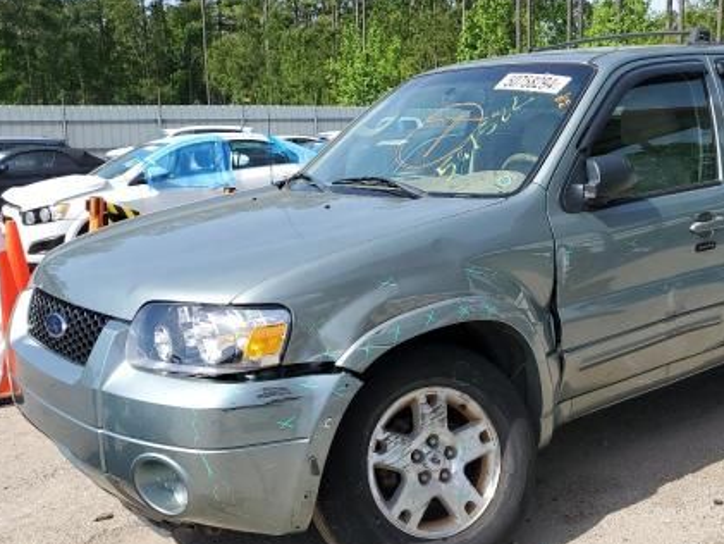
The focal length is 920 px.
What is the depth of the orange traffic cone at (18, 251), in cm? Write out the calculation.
Edges: (6, 218), (25, 288)
Physical size ≈ 37.9 cm
Apparent size = √((25 - 6)² + (288 - 218)²) = 73 px
Distance = focal length × physical size / apparent size = 920 × 37.9 / 73 = 477.6 cm
